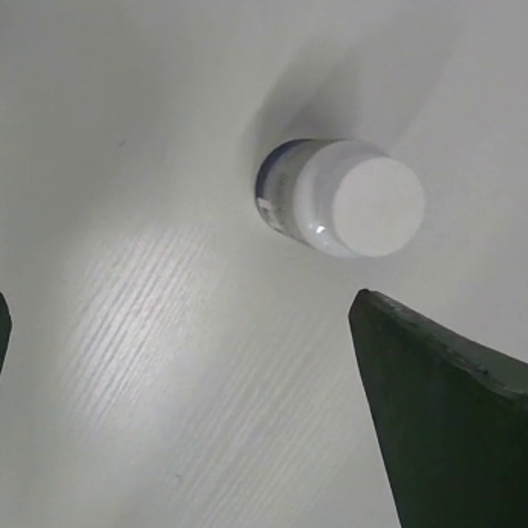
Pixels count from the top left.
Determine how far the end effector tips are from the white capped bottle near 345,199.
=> Approximately 10.2cm
